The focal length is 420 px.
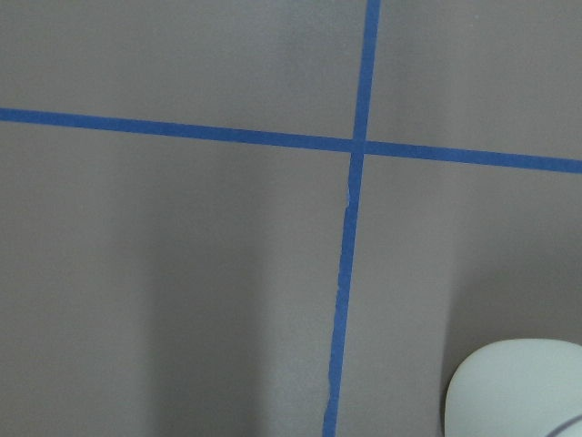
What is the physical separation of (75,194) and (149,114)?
0.09 m

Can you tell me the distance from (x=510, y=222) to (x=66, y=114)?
352 mm

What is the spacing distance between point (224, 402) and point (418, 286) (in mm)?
177

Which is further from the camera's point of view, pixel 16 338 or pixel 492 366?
pixel 16 338

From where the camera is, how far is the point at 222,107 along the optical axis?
323 millimetres

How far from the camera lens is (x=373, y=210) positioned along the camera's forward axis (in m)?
0.32

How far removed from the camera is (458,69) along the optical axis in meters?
0.32

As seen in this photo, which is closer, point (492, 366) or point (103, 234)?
point (492, 366)

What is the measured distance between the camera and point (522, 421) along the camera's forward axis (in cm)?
23.2

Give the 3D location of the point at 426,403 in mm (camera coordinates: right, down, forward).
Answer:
(104, 145, 326)

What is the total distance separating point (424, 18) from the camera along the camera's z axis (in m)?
0.32

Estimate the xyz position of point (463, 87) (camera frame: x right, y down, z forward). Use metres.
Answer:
(0.129, -0.098, 0.318)

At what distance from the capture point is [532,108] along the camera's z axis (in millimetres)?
317

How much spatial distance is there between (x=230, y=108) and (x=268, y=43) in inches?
2.27

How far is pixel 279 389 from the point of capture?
0.33 meters

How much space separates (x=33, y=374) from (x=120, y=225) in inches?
5.48

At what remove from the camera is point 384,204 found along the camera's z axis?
0.32 metres

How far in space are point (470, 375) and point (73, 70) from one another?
0.38 metres

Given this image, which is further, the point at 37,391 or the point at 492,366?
the point at 37,391

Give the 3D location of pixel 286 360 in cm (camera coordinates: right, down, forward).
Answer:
(-0.4, 11.2, 32.8)

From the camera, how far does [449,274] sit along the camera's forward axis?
0.32 meters
